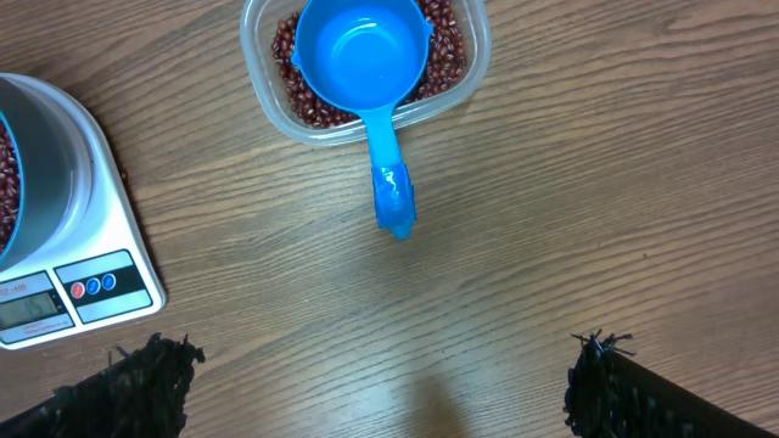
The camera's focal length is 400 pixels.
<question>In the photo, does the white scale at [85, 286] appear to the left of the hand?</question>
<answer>Yes.</answer>
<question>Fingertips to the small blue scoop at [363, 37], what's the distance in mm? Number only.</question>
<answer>259</answer>
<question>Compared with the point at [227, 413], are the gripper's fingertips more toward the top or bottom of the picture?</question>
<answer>Top.</answer>
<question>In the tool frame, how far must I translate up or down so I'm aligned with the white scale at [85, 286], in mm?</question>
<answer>down by 123</answer>
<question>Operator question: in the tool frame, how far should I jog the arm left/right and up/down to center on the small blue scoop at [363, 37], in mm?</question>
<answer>left by 19, up by 72</answer>
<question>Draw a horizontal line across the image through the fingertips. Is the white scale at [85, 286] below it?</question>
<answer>No.</answer>
